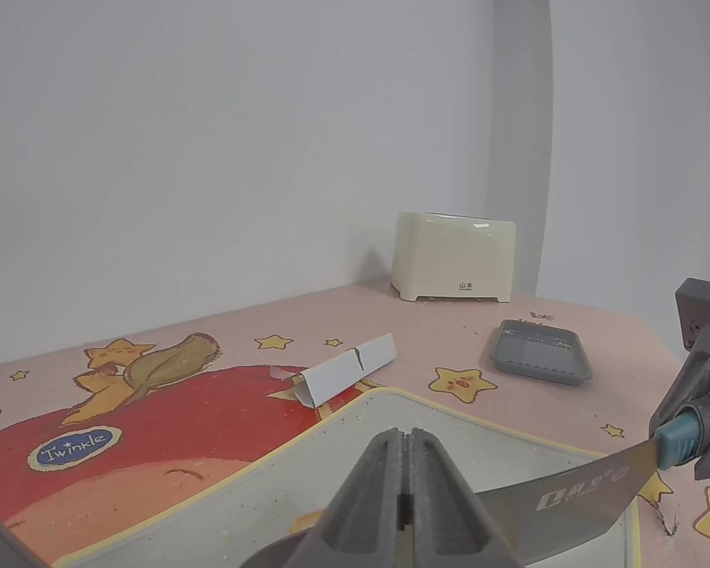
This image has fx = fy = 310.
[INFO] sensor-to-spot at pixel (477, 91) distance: 41.6 inches
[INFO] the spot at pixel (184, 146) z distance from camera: 13.4 inches
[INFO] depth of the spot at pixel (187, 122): 13.2 inches
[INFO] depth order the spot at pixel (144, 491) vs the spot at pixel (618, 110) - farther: The spot at pixel (618, 110)
